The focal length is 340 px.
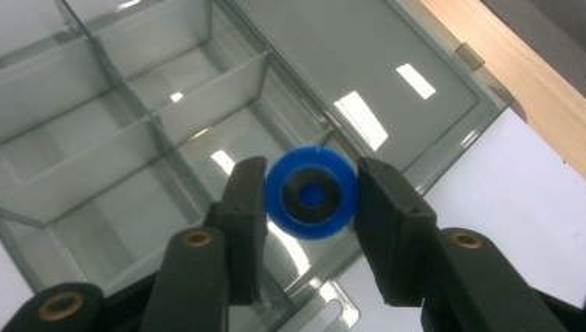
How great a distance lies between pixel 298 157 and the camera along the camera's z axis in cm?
8.7

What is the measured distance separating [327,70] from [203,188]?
0.108 metres

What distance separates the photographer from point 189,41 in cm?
19.0

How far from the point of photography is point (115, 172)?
6.06 inches

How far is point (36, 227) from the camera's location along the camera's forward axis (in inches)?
5.88

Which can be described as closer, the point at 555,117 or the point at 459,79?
the point at 459,79

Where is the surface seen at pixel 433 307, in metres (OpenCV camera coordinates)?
(0.028, 0.028, 0.069)

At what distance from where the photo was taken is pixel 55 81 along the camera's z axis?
14.8cm

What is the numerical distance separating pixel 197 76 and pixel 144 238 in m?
0.094

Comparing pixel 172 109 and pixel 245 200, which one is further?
pixel 172 109

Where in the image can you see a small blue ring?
(312, 193)

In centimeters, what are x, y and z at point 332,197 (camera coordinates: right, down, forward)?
(1.0, 0.8, 8.9)

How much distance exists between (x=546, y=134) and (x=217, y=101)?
0.840 feet

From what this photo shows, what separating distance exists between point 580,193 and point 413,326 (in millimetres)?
157

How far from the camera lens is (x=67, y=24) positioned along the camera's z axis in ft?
0.591

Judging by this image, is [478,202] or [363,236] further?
[478,202]

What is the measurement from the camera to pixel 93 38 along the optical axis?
0.143 meters

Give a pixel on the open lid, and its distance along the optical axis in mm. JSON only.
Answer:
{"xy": [355, 76], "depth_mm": 216}

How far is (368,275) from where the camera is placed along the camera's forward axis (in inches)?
7.00
